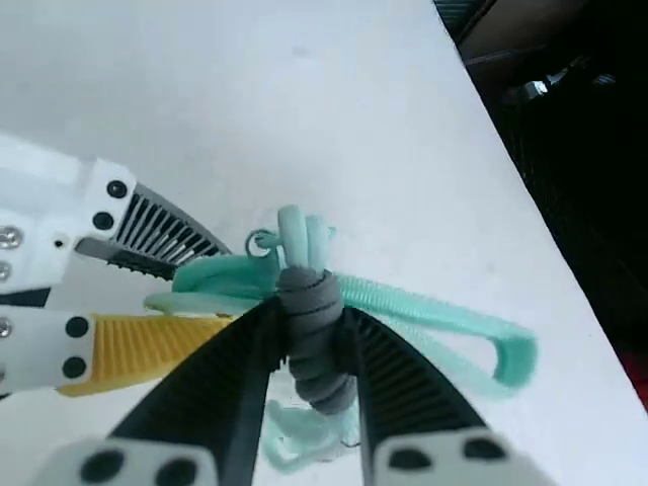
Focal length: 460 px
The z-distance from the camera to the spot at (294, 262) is six inches.
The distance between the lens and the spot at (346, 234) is fifteen inches.
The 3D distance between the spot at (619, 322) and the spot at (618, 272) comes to three inches.
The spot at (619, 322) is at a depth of twenty-eight inches.
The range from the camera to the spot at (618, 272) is twenty-six inches.
